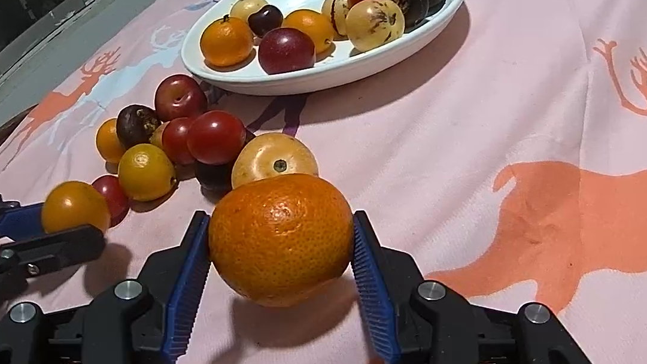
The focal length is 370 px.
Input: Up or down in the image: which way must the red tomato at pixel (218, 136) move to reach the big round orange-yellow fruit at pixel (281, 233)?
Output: down
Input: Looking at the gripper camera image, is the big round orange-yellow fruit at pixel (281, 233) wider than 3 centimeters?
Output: yes
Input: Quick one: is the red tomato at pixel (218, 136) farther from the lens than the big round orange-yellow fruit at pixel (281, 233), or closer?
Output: farther
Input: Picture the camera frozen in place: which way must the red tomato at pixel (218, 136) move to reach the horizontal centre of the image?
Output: right
